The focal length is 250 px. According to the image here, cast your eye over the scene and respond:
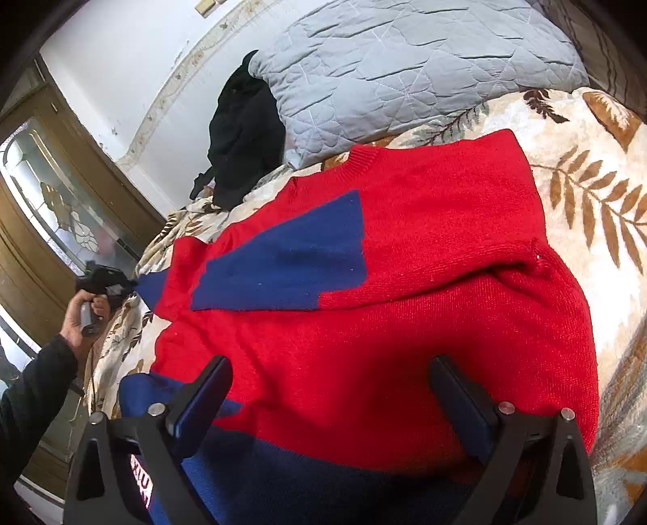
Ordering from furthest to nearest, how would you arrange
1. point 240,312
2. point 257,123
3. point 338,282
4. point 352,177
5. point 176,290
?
1. point 257,123
2. point 176,290
3. point 352,177
4. point 240,312
5. point 338,282

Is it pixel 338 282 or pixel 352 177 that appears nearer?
pixel 338 282

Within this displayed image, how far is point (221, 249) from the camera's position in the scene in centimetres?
33.9

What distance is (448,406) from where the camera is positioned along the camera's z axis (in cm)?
8.3

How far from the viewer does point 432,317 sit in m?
0.117

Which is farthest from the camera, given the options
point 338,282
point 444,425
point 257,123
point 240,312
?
point 257,123

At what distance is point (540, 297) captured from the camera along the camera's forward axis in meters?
0.082

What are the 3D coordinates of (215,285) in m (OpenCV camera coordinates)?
(-0.127, 0.002, 0.263)

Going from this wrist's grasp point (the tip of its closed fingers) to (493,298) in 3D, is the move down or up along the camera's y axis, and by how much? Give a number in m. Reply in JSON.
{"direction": "up", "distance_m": 0.030}

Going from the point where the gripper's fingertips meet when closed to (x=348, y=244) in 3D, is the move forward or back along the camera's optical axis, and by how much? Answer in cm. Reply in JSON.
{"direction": "forward", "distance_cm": 4.5}

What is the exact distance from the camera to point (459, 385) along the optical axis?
3.12 inches

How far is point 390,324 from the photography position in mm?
128

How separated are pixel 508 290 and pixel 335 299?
0.102 meters

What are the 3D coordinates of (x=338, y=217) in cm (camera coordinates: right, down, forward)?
(0.9, -5.5, 20.0)

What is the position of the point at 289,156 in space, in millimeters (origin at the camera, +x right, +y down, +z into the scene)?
(-69, -229, 402)

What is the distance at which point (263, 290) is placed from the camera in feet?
0.667

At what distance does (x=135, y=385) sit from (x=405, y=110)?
47.1 centimetres

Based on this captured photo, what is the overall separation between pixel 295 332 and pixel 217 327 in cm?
10.2

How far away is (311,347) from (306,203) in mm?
194

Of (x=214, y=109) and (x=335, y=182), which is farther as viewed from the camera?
(x=214, y=109)

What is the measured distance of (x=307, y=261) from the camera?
0.192 meters

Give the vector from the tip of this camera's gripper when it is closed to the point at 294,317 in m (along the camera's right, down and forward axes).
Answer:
(-0.025, -0.013, 0.046)

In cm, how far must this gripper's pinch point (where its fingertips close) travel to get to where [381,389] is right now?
3.4

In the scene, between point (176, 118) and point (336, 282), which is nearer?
point (336, 282)

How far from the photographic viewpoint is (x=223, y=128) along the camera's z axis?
518mm

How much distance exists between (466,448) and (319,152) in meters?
0.371

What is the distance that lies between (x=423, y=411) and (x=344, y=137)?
337 millimetres
